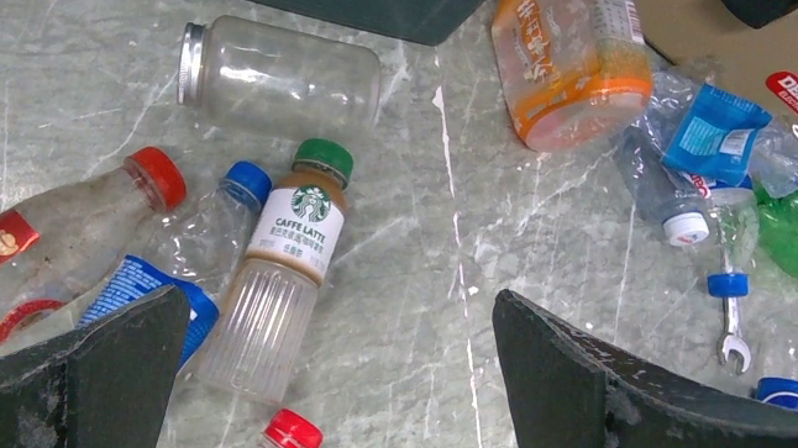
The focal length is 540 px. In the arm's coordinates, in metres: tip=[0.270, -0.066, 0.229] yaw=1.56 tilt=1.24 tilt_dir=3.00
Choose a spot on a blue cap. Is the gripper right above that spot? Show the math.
Blue cap: at (247, 182)
Spot straight below the gripper: (246, 355)
Gap right in the picture ≈ -0.005 m
Gap up in the picture ≈ 0.112 m
Picture right, in the arm's axes = (cos(yaw), sin(yaw)) = (cos(1.56), sin(1.56)) = (0.011, 1.000)
Picture up, in the arm's axes = (-sin(yaw), cos(yaw)) = (-1.000, 0.011)
Move = gap right × picture right + gap up × picture up = -0.005 × (0.011, 1.000) + 0.112 × (-1.000, 0.011) = (-0.112, -0.004) m
New position = tip + move = (0.270, -0.066) + (-0.112, -0.004) = (0.158, -0.070) m
Length of the move = √((-0.112)² + (-0.004)²) = 0.112 m
Lined up (within 0.02 m)? 0.112 ≥ 0.02, so no
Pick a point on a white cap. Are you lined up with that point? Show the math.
White cap: at (687, 231)
Spot straight below the gripper: (246, 355)
Gap right in the picture ≈ 0.361 m
Gap up in the picture ≈ 0.118 m
Picture right, in the arm's axes = (cos(yaw), sin(yaw)) = (cos(1.56), sin(1.56)) = (0.011, 1.000)
Picture up, in the arm's axes = (-sin(yaw), cos(yaw)) = (-1.000, 0.011)
Move = gap right × picture right + gap up × picture up = 0.361 × (0.011, 1.000) + 0.118 × (-1.000, 0.011) = (-0.114, 0.362) m
New position = tip + move = (0.270, -0.066) + (-0.114, 0.362) = (0.156, 0.296) m
Length of the move = √((-0.114)² + 0.362²) = 0.380 m
Lined up (within 0.02 m)? 0.380 ≥ 0.02, so no
